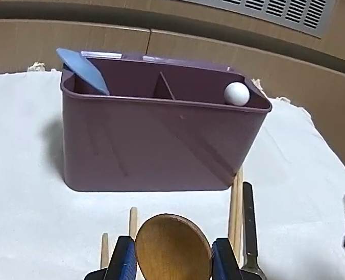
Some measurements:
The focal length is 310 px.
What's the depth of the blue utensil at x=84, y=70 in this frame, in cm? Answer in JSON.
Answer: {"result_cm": 25.6}
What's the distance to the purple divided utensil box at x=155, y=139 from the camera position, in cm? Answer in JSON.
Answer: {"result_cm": 26.5}
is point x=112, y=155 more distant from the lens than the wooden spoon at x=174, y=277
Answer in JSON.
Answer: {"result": true}
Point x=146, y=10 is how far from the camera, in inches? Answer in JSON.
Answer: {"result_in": 16.5}
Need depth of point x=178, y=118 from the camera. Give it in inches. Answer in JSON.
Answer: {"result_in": 10.1}
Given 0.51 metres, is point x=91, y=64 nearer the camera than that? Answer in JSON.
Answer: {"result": true}
